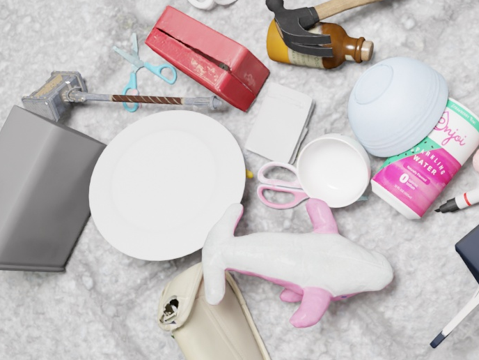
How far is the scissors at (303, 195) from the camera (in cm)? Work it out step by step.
Edge pixels: (257, 196), (368, 196)
True span parallel to the image plane ≈ 16.7 cm
Span in pixels = 368 - 257 = 111 px
Focal length ≈ 640 px
Depth = focal length * true span / span in pixels = 640 * 16.7 / 111 = 96.3 cm
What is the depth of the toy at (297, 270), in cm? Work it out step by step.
Edge pixels: (201, 264), (391, 266)
True span parallel to the image plane ≈ 26.8 cm
Span in pixels = sqrt((391 - 201)^2 + (266 - 264)^2) = 190 px
Depth = focal length * true span / span in pixels = 640 * 26.8 / 190 = 90.3 cm
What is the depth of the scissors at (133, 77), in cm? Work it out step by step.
Edge pixels: (133, 33), (170, 84)
True span parallel to the image plane ≈ 10.5 cm
Span in pixels = sqrt((170 - 133)^2 + (84 - 33)^2) = 63 px
Depth = focal length * true span / span in pixels = 640 * 10.5 / 63 = 106.7 cm
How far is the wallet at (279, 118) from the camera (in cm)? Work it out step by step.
Edge pixels: (296, 90), (268, 160)
True span parallel to the image plane ≈ 11.6 cm
Span in pixels = sqrt((296 - 268)^2 + (160 - 90)^2) = 75 px
Depth = focal length * true span / span in pixels = 640 * 11.6 / 75 = 99.0 cm
